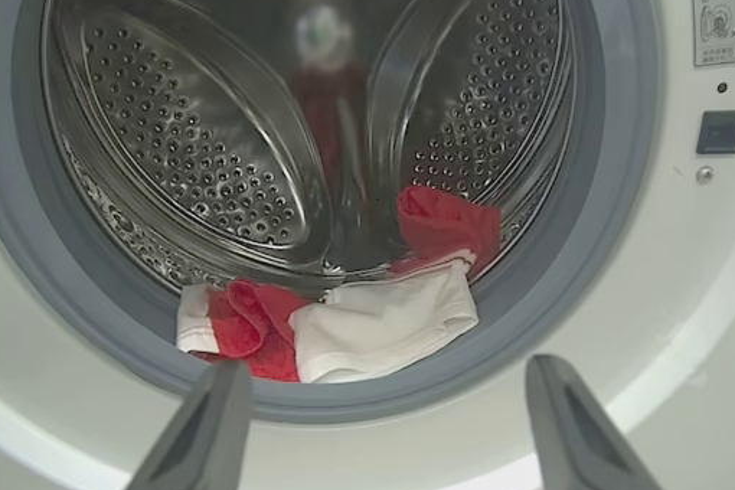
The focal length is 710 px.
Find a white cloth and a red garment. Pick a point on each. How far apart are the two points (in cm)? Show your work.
White cloth: at (378, 323), depth ≈ 42.1 cm
Red garment: at (250, 309), depth ≈ 41.8 cm
Difference across the image ≈ 7.6 cm
Depth difference = 42.1 - 41.8 = 0.3 cm
Distance = √(difference across the image² + depth difference²) = √(7.6² + 0.3²) = 7.6 cm
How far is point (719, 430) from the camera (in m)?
0.43
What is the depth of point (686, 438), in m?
0.43
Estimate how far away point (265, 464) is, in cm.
43.5
